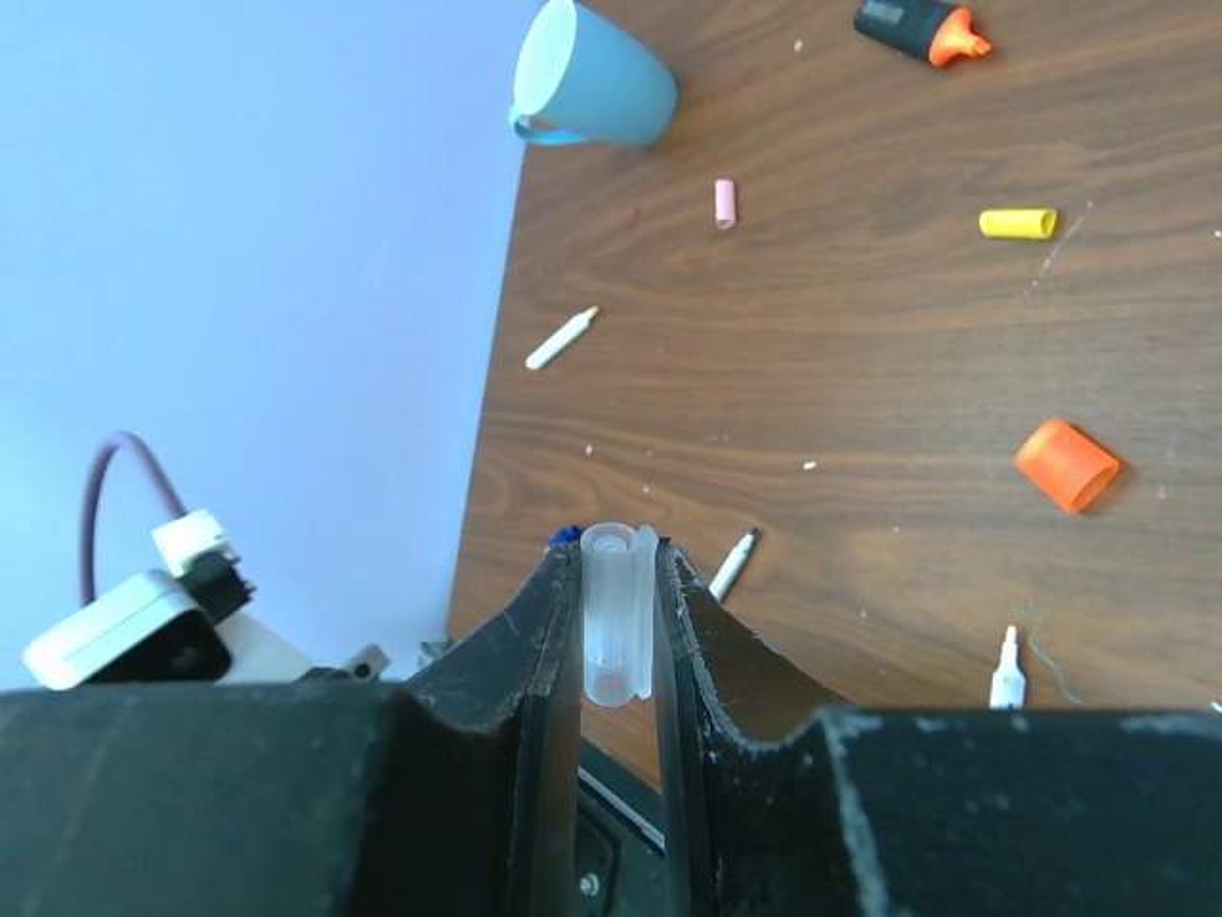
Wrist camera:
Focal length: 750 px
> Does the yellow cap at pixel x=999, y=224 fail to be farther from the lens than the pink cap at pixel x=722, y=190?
yes
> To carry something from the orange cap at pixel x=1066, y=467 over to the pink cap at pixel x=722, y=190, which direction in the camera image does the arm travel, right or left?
left
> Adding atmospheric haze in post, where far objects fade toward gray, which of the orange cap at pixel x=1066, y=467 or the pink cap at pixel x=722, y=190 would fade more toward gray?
the pink cap
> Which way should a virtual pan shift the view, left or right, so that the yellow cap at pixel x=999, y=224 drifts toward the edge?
left
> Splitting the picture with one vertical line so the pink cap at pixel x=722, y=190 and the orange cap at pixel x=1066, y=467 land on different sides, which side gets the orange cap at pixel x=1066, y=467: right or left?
right
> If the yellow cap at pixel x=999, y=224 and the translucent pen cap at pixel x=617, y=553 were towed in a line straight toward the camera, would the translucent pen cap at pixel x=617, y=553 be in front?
yes
